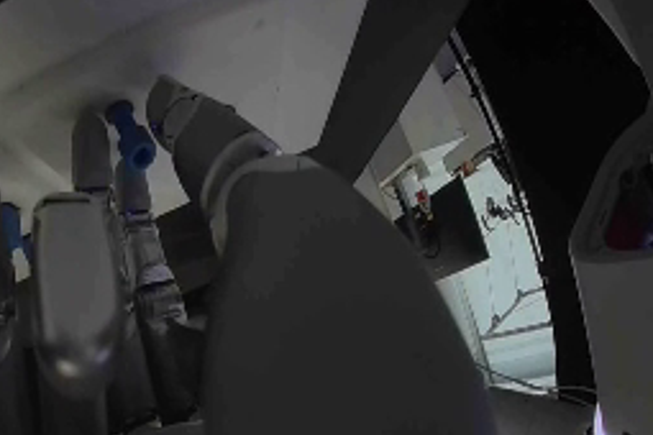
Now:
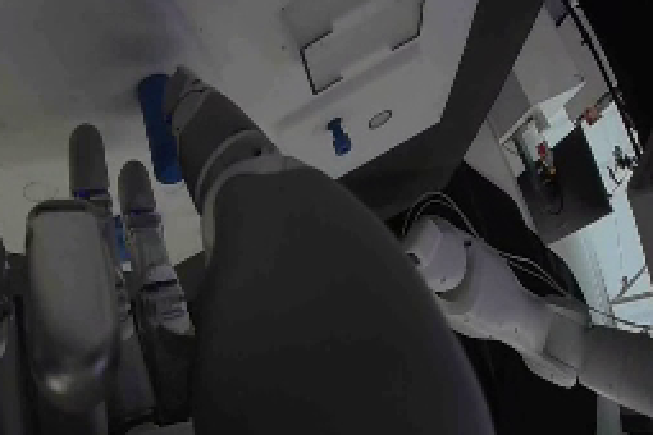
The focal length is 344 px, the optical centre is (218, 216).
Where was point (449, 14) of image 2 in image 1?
out of view
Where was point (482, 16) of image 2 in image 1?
out of view
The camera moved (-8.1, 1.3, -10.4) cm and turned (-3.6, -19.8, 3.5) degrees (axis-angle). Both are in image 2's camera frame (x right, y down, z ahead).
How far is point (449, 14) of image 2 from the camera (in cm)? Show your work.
In image 1: out of view, so can't triangulate
Estimated depth ≈ 18.0 cm
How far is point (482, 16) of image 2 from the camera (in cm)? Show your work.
In image 1: out of view, so can't triangulate
Estimated depth ≈ 19.2 cm
